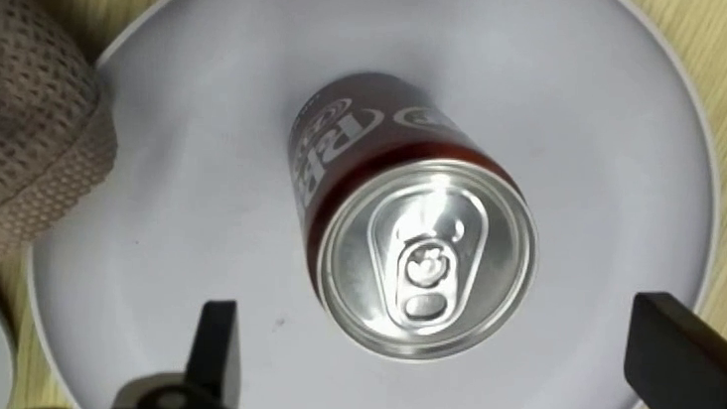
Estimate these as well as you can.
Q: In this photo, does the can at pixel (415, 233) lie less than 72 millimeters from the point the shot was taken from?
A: no
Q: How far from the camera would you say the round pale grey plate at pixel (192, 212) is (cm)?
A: 27.1
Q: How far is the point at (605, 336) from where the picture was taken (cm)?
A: 31.8
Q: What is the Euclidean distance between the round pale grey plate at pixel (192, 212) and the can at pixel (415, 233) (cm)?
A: 12.5
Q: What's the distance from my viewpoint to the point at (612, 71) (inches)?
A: 10.7
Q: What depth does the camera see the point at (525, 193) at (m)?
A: 0.288
